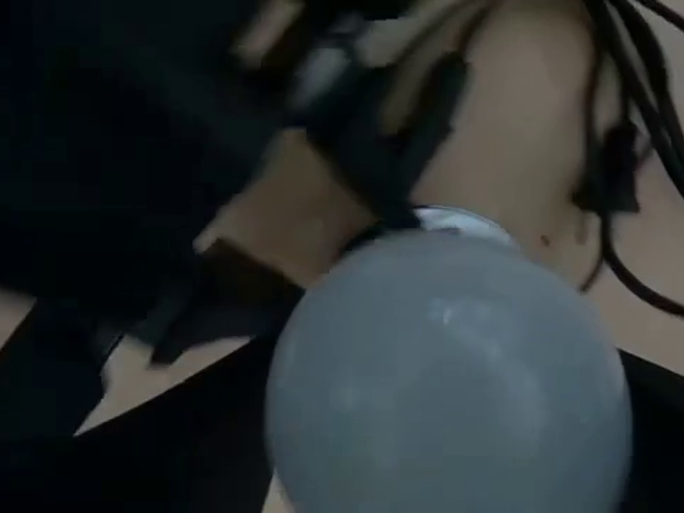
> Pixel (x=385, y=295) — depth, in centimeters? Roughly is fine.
About 7 centimeters.
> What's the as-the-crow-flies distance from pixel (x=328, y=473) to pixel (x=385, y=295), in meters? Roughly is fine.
About 0.03 meters.
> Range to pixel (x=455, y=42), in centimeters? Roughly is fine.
About 19 centimeters.
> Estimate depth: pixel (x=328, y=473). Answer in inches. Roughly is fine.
About 3 inches.
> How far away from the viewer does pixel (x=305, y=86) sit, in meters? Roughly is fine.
About 0.12 meters.
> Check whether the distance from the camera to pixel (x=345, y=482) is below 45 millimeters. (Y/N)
N.
